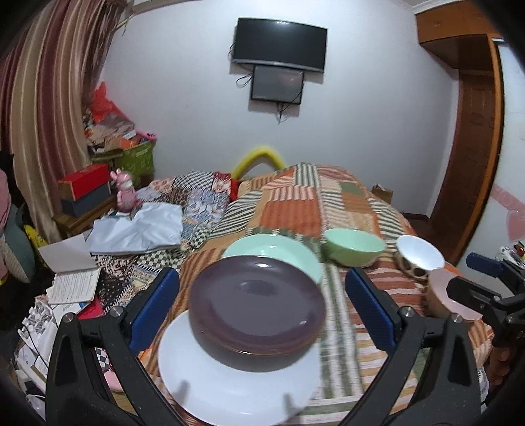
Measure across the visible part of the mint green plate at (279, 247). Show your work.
Real size ≈ 18.0 cm
Edges: (234, 242), (320, 265)
Size in pixels = √((320 − 234)² + (265 − 242)²) = 89 px
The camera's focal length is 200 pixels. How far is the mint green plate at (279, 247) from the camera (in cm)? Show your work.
Depth = focal length × real size / size in pixels = 200 × 18.0 / 89 = 40.4 cm
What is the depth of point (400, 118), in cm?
145.8
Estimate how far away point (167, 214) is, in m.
0.796
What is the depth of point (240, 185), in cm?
105.4
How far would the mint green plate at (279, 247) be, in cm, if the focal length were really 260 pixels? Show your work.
Depth = focal length × real size / size in pixels = 260 × 18.0 / 89 = 52.6 cm
